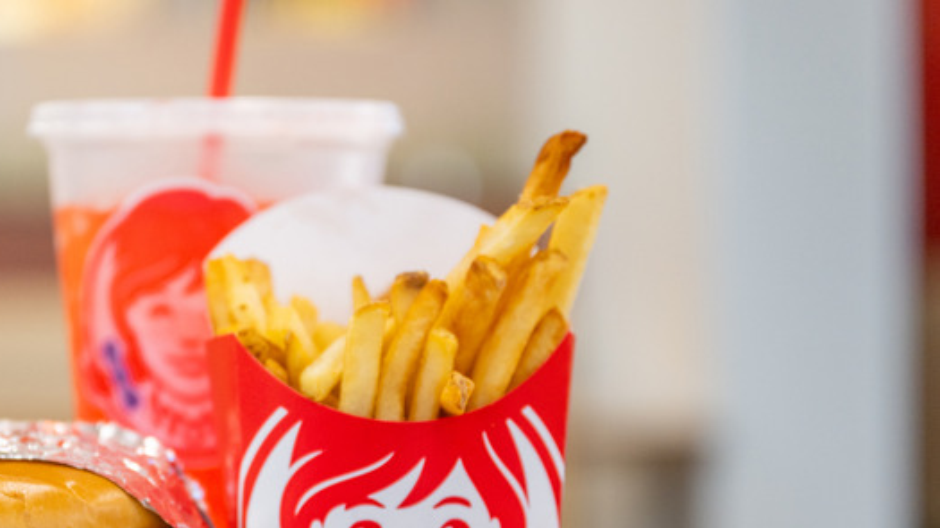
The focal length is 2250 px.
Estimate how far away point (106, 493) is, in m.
0.614
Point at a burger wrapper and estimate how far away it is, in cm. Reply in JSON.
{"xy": [145, 480], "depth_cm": 63.1}
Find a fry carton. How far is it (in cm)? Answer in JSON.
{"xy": [398, 437], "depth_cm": 60.6}
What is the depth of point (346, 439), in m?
0.609
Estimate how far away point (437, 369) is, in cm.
59.3
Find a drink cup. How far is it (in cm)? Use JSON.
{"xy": [169, 233], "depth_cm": 73.9}
